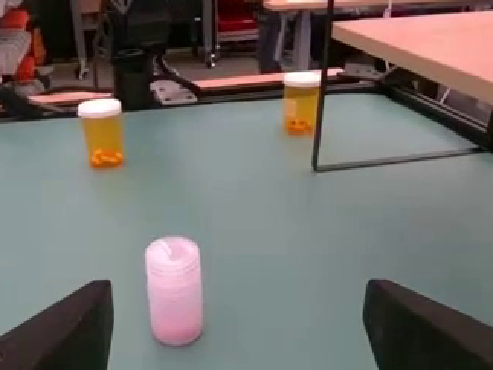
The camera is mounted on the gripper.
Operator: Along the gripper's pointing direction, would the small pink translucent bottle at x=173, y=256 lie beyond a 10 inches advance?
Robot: no
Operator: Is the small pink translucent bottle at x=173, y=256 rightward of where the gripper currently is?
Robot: no
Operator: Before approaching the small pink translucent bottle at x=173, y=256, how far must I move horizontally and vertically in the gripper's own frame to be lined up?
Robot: 0.8 inches left / 2.6 inches down
